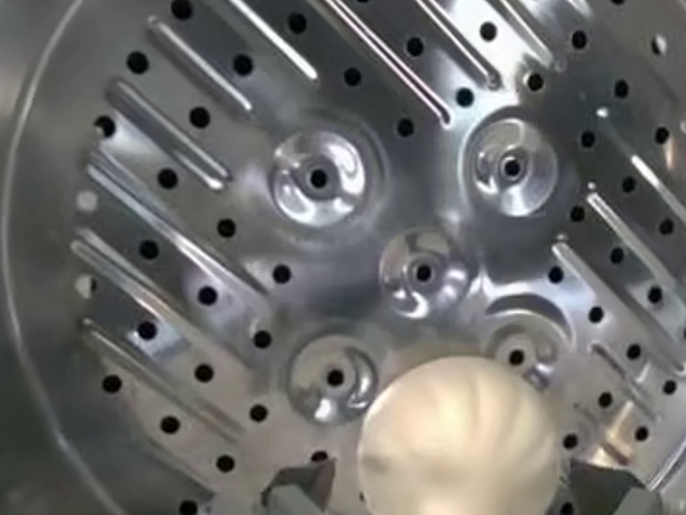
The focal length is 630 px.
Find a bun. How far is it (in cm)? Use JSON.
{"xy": [454, 448], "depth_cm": 21.5}
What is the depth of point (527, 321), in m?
0.25
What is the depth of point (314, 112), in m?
0.21
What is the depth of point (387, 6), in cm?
21.3
